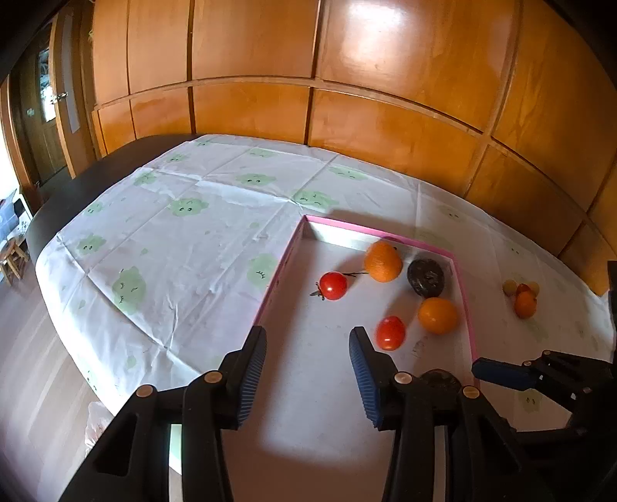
Query: Estimate the distance between the camera and the surface at [273, 448]. No need to be exact.
Result: Around 130mm.
Query: Along the viewing direction, how far away is the surface at [277, 162]? No need to be exact.
Result: Around 408mm.
Query: From the camera's point of view, is the surface at [272, 404] or the surface at [348, 165] farther away?
Result: The surface at [348, 165].
Query: i need the depth for the surface at [301, 421]
No need to be exact.
Result: Around 145mm.
Query: hey which is further back, the surface at [244, 304] or the surface at [433, 150]
Result: The surface at [433, 150].
Query: I need the actual distance from the surface at [277, 162] to the surface at [433, 150], not the on-screen one. No need to be exact.
Result: Around 326mm.
